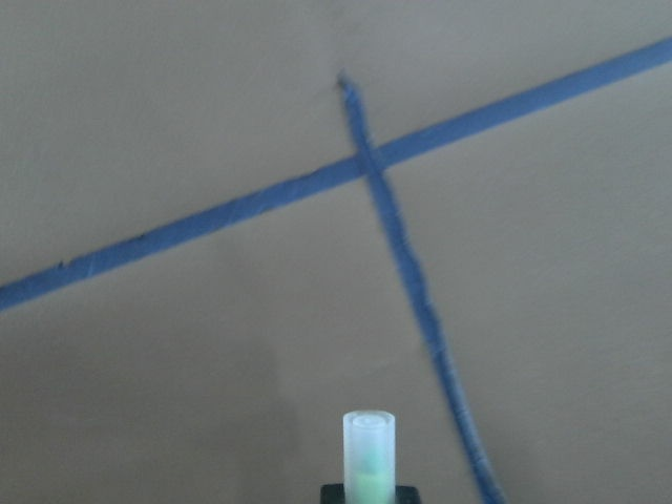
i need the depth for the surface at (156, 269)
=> 20.6 centimetres.
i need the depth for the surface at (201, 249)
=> 20.7 centimetres.
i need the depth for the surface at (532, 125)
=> 21.1 centimetres.
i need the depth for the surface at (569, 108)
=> 21.2 centimetres.
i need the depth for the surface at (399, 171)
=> 21.0 centimetres.
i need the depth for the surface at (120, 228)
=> 20.7 centimetres.
